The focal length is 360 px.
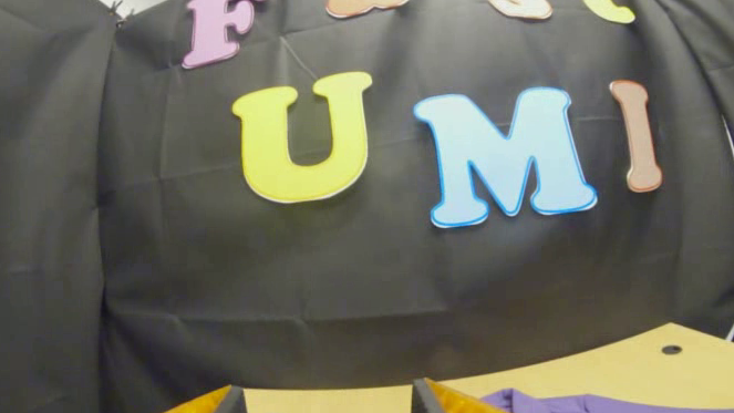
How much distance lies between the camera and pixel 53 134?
69.3 centimetres

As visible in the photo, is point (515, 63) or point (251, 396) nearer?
point (251, 396)

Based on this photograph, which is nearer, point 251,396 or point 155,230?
point 251,396

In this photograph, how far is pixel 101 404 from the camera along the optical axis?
0.61 metres

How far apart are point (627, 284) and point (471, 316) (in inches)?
16.62

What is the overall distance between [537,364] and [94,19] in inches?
73.75

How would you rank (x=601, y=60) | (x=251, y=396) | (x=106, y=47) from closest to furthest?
1. (x=251, y=396)
2. (x=601, y=60)
3. (x=106, y=47)

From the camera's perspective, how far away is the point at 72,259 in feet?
2.29

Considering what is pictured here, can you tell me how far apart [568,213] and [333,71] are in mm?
659

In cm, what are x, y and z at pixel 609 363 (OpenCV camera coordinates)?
(53.5, 36.2, 55.5)

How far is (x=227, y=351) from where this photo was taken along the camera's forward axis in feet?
2.35

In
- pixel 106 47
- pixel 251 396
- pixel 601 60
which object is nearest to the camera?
pixel 251 396

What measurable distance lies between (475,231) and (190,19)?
1138 mm

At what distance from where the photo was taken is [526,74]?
0.74m

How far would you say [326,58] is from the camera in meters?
0.83

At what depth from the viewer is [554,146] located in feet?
2.26

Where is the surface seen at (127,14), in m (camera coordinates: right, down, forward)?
(-0.977, -0.965, 1.042)

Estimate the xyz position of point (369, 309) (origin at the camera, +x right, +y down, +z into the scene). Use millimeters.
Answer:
(8, 236, 689)

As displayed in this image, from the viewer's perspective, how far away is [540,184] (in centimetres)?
68.3

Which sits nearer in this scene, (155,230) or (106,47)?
(155,230)

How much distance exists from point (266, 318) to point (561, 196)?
0.71 m

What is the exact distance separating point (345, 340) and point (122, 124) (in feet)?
3.15

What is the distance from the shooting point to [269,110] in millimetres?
810
